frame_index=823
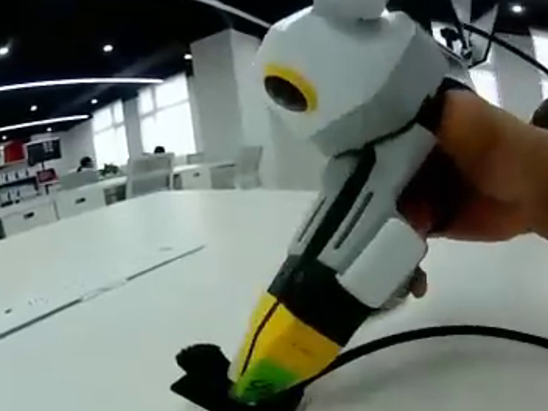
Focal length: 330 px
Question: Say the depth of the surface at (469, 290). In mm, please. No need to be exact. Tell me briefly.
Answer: Close to 237 millimetres.

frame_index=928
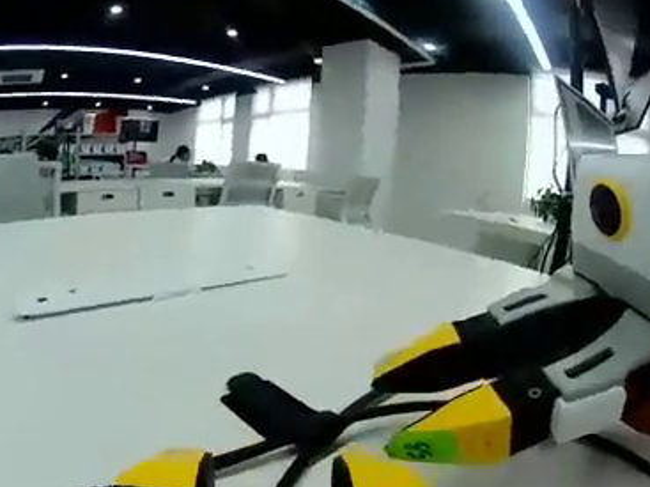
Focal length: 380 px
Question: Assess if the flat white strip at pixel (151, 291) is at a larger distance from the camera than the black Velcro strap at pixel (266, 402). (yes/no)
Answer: Yes

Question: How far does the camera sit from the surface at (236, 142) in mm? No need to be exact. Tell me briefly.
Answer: It's about 6580 millimetres away.

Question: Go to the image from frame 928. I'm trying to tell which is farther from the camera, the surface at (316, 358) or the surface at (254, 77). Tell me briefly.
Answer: The surface at (254, 77), it's more distant.

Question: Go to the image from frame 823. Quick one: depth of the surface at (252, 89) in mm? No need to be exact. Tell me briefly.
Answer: Looks like 4450 millimetres.

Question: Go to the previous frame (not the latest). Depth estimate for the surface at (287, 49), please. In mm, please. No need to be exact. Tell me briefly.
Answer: Roughly 125 millimetres.

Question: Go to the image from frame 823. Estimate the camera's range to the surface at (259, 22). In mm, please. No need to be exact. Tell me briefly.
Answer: The surface at (259, 22) sits about 4007 millimetres away.

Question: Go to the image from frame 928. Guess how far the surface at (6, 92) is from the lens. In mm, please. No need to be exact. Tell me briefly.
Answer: Estimated at 4177 millimetres.

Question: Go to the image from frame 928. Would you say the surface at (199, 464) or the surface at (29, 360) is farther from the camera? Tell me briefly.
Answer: The surface at (29, 360) lies farther out.

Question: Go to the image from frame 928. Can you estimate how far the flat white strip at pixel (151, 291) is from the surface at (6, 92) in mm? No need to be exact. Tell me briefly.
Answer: Approximately 6904 millimetres.

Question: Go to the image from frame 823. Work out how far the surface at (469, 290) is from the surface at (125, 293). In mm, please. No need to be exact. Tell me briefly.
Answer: It's about 309 millimetres.

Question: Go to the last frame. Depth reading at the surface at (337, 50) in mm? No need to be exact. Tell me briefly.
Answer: Looks like 4369 millimetres.

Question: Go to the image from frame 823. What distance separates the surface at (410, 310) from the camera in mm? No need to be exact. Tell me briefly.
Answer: Estimated at 216 millimetres.

